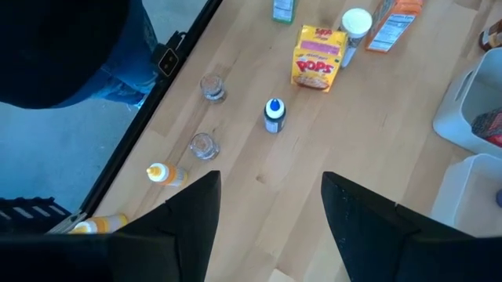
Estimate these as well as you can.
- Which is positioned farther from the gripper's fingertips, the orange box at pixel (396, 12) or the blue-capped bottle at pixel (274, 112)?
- the orange box
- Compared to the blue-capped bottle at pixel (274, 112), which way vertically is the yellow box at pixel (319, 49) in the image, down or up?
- up
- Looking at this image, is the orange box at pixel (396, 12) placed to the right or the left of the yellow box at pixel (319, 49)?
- right
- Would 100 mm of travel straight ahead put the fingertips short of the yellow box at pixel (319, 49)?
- yes
